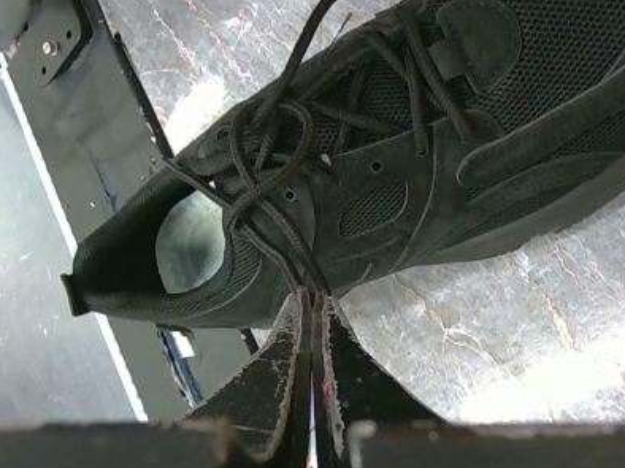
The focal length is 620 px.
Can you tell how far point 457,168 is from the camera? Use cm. 20.5 centimetres
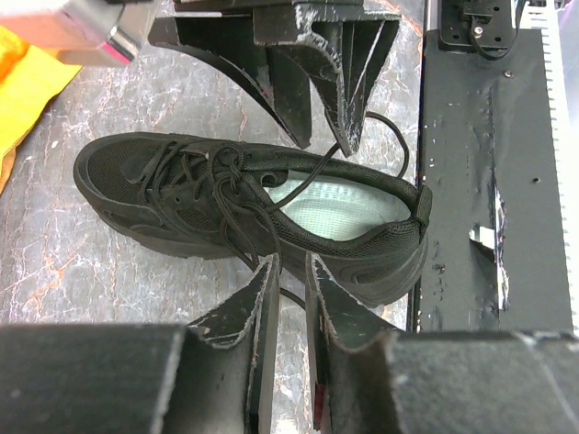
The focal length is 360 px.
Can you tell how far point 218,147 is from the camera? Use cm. 22.8 centimetres
